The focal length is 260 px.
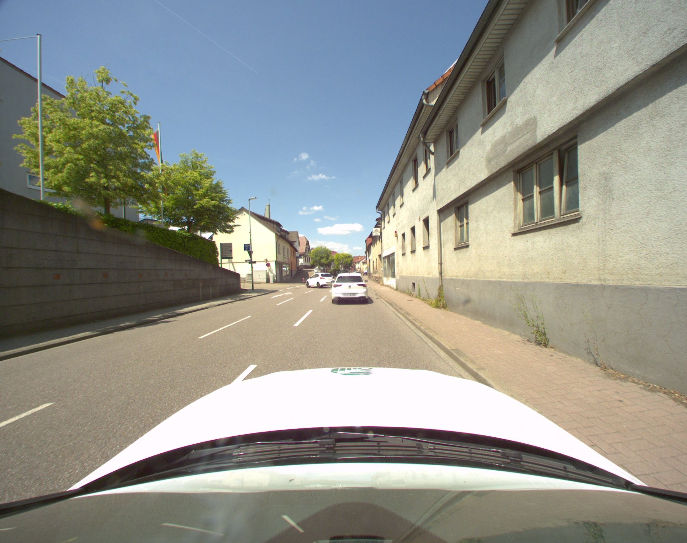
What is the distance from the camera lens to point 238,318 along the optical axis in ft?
28.4

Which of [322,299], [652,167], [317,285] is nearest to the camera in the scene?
[652,167]

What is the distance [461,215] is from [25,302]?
12484mm

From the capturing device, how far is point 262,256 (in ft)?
119

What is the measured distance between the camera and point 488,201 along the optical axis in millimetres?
5868

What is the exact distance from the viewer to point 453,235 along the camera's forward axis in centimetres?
780

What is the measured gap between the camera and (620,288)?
3.06 meters

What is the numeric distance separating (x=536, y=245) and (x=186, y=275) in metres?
15.4

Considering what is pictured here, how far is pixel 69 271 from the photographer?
8233 millimetres

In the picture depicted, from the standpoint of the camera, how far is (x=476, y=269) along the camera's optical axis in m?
6.44

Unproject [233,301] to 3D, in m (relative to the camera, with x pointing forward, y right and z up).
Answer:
(15.17, -6.75, -1.84)

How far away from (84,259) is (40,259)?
1.23 meters

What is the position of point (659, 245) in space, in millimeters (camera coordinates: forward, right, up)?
(2699, 3267, 257)

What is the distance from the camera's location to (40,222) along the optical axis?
7.51 metres

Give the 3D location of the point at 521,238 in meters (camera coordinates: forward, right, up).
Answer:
(4.80, 3.24, 0.58)

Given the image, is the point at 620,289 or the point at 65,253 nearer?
the point at 620,289

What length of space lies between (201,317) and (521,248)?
992cm

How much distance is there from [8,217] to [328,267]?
6296 centimetres

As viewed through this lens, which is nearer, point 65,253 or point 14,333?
point 14,333

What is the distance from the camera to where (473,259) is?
260 inches

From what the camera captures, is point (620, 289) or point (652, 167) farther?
point (620, 289)

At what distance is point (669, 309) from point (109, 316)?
14.0 meters

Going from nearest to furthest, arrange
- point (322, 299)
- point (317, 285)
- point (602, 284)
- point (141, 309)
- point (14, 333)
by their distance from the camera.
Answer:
point (602, 284) → point (14, 333) → point (141, 309) → point (322, 299) → point (317, 285)
